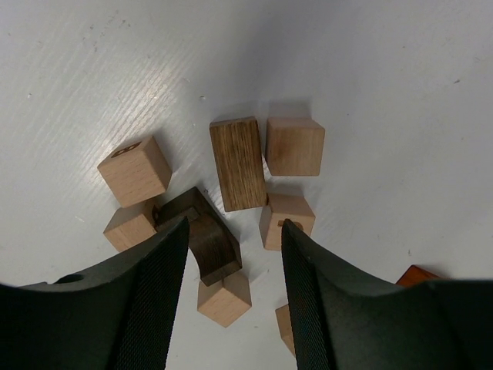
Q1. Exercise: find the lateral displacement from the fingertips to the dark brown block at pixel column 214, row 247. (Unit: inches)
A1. left by 0.7 in

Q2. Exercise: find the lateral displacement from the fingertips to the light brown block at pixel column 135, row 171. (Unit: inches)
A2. left by 2.3 in

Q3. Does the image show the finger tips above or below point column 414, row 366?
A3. above

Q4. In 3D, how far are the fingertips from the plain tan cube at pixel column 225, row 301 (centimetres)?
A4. approx. 9.6 cm

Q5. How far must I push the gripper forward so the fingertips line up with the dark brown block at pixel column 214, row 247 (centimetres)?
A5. approx. 2.4 cm

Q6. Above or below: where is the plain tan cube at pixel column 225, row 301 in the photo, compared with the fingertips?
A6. below

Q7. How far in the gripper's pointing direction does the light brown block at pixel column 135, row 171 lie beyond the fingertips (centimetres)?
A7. approx. 3.5 cm

